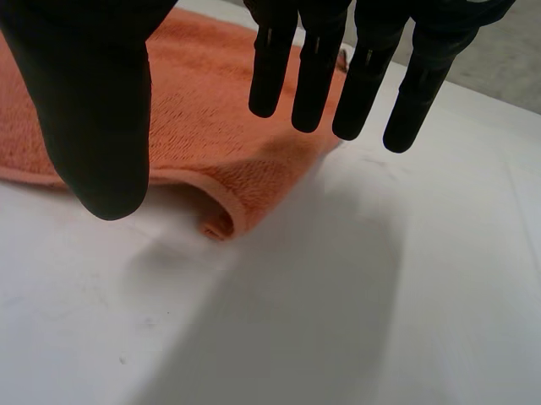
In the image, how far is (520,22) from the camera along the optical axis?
17.89 inches

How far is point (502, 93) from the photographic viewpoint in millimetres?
503

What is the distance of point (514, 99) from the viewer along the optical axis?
19.69 inches
